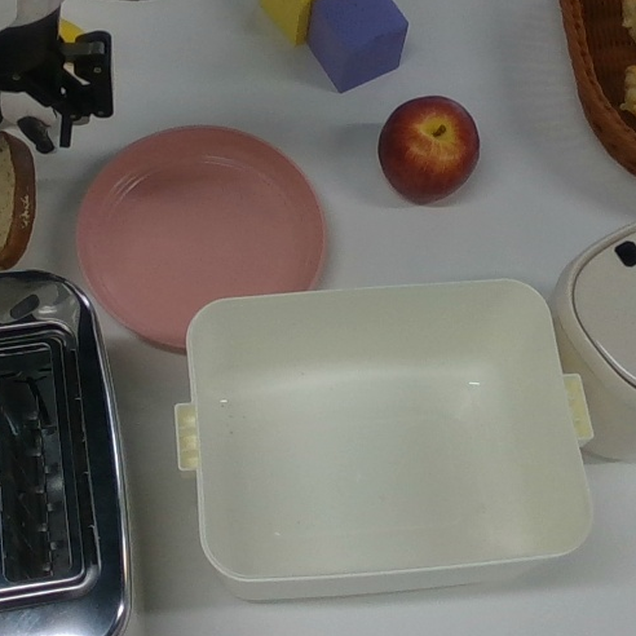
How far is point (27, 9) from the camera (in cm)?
62.7
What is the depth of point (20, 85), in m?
0.724
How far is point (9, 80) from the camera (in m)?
0.718
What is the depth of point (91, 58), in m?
0.722
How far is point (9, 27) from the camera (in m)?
0.649
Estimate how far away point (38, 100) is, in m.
0.742
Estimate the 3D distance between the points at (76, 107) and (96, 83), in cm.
3.5
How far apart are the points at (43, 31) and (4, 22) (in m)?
0.047
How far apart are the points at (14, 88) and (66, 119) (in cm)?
5.6
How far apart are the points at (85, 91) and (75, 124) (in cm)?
3.1
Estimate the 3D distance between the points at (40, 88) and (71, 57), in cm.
2.9
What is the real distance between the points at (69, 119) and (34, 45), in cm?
10.3
